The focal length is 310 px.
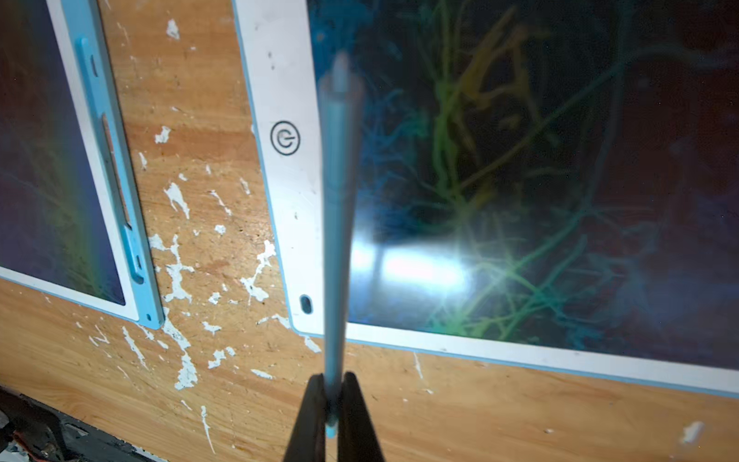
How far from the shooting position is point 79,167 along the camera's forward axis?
154 mm

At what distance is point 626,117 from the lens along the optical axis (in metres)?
0.100

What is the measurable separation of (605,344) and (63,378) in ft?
1.298

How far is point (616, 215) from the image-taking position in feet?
0.366

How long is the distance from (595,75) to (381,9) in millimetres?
67

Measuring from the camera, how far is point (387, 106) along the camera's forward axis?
0.364ft

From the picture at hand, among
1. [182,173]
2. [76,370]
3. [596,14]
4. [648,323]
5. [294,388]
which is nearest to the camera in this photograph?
[596,14]

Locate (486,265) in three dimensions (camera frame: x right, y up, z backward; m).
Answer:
(0.044, -0.012, -0.127)

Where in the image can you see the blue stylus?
(339, 212)

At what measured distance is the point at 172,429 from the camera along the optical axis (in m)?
0.240

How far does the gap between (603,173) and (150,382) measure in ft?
0.964

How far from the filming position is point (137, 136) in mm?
142

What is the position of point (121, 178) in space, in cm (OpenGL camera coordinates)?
(-13.2, 2.6, -15.1)

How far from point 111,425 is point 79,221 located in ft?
0.671

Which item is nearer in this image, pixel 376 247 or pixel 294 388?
pixel 376 247

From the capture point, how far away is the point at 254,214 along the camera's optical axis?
143 mm

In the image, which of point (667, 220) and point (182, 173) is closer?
point (667, 220)

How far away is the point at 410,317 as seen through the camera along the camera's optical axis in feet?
0.472
